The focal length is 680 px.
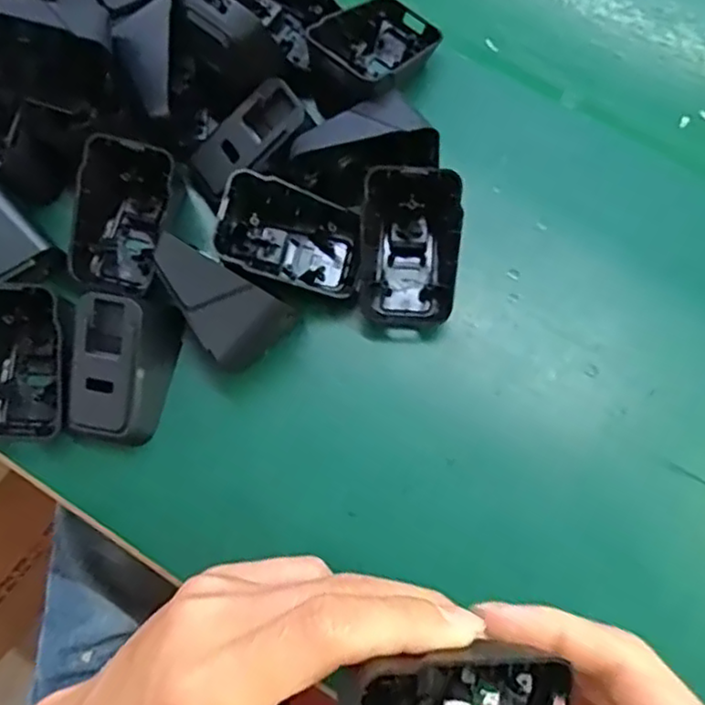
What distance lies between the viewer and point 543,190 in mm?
339

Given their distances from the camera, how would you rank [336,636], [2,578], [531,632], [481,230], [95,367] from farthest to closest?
1. [2,578]
2. [481,230]
3. [95,367]
4. [531,632]
5. [336,636]

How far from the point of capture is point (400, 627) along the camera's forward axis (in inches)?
7.44

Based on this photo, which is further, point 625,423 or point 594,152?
point 594,152

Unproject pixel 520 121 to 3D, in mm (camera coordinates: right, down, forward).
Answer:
(87, -121, 354)

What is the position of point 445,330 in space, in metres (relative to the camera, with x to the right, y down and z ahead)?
(0.044, -0.011, 0.326)

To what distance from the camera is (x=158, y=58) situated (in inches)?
12.23

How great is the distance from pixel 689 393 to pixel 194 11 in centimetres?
27.8

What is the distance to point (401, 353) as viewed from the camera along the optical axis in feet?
1.071

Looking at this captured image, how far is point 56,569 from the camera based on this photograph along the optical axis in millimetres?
435

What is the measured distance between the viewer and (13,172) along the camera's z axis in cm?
31.4

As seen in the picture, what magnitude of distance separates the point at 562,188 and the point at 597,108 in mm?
58

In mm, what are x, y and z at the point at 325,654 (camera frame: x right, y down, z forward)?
(-7, 81, 182)

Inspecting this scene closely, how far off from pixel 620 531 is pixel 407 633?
0.155m

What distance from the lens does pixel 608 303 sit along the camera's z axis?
1.058 ft

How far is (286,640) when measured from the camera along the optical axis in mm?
183

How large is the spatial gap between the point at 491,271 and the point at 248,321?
121 mm

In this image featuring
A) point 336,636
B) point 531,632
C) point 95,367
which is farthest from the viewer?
point 95,367

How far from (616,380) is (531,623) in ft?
0.454

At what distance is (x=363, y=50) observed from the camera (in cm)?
35.4

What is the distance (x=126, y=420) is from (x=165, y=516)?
5.0 centimetres

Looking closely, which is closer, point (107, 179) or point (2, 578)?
point (107, 179)

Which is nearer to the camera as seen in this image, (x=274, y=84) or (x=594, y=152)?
(x=274, y=84)
